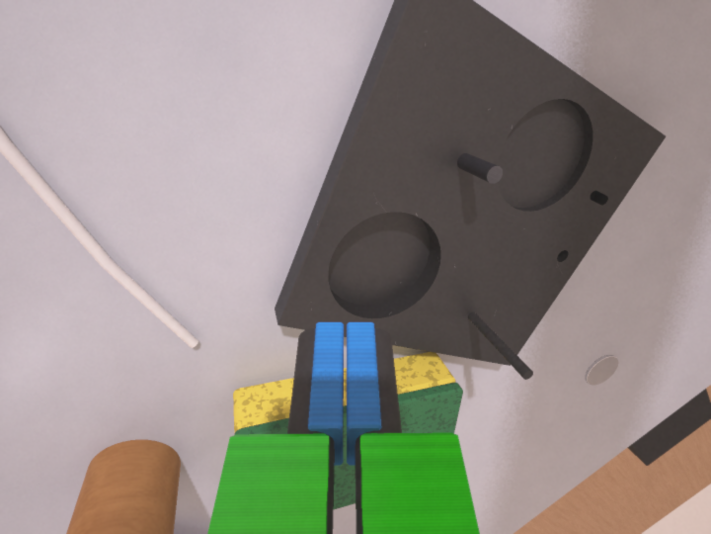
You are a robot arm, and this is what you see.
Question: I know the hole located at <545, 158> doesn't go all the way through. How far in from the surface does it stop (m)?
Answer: 0.004

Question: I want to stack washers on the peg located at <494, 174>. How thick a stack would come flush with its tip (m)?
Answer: 0.019

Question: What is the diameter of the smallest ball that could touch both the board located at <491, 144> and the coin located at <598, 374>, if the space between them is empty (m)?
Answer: 0.084

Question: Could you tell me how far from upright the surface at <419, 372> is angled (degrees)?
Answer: 0

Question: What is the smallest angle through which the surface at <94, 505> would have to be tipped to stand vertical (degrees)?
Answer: 0

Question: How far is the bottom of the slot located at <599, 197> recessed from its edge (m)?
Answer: 0.007

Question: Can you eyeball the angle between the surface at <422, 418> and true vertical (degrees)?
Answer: 90

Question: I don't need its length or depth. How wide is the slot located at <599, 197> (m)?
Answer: 0.004

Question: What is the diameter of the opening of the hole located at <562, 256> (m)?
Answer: 0.006

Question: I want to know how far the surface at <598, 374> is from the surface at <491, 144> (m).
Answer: 0.199

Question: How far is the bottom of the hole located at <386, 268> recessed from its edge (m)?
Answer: 0.010

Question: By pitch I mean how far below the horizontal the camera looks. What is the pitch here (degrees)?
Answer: 57

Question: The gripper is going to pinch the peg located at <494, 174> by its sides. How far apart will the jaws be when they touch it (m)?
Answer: 0.006

